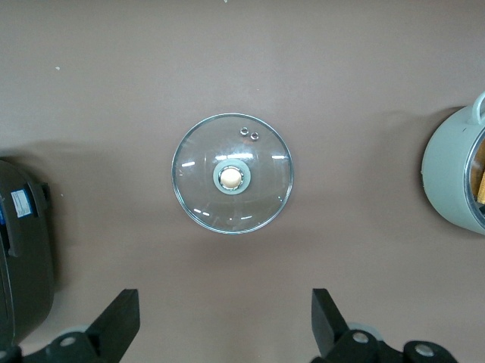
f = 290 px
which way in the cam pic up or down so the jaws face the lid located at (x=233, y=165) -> up
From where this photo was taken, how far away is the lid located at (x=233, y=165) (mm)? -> 557
